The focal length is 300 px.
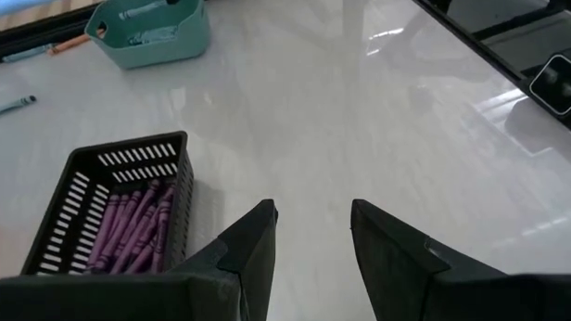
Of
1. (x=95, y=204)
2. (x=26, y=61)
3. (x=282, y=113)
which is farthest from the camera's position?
(x=26, y=61)

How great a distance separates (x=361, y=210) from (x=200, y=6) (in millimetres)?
409

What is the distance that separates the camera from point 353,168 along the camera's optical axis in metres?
0.291

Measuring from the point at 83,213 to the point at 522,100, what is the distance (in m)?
0.449

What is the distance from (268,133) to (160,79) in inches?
7.91

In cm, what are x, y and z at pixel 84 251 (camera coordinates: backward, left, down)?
(-26.3, 17.8, 8.1)

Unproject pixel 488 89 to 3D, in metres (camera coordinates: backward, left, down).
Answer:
(-0.327, -0.224, -0.078)

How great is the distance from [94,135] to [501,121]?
46.4cm

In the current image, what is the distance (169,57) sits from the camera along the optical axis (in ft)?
1.416

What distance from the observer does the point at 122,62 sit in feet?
1.410

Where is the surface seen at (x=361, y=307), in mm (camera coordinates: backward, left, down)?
(-218, -55, 108)

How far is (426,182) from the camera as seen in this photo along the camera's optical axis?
0.891 ft

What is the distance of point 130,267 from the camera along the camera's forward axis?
0.255m

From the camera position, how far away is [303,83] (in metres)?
0.375

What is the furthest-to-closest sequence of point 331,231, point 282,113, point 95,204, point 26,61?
point 26,61 > point 282,113 > point 95,204 > point 331,231

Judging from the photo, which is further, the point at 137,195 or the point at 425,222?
the point at 137,195

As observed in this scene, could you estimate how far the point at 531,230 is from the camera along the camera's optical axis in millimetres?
234

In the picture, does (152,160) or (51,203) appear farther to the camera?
(152,160)

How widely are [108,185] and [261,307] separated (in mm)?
283

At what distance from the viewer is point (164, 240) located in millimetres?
261

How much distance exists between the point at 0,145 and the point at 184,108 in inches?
9.77

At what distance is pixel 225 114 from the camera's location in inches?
14.21

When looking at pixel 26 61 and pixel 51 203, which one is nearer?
pixel 51 203
